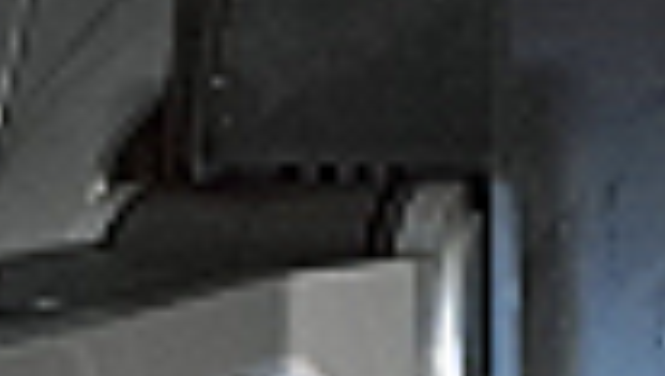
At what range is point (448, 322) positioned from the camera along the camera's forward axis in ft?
1.07

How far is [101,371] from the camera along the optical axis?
0.583 ft

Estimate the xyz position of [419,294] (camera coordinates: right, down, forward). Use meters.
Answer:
(0.033, 0.039, 0.315)

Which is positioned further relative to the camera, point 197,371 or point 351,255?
point 351,255

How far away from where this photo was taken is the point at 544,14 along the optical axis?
406 mm

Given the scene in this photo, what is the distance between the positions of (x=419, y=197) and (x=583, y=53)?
0.12 meters

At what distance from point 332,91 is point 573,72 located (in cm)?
13.8

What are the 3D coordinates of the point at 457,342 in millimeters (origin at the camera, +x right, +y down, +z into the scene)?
(50, 60, 330)

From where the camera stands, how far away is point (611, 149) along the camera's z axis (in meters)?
0.39

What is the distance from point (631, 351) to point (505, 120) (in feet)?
0.40

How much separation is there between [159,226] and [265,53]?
15.2cm

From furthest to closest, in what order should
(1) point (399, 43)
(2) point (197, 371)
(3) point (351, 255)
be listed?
(1) point (399, 43), (3) point (351, 255), (2) point (197, 371)

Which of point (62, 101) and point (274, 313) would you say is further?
point (62, 101)

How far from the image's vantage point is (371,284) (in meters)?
0.29

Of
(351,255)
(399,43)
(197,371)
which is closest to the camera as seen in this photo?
(197,371)

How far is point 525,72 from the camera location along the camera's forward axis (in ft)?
1.33

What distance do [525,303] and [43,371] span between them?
27.5 cm

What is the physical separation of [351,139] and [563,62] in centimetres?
12.3

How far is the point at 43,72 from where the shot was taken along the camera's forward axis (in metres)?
0.52

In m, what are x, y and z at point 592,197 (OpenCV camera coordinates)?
(0.123, 0.004, 0.388)

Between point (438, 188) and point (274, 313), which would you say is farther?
point (438, 188)

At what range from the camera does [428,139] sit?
0.45 metres

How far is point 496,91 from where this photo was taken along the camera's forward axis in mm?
411
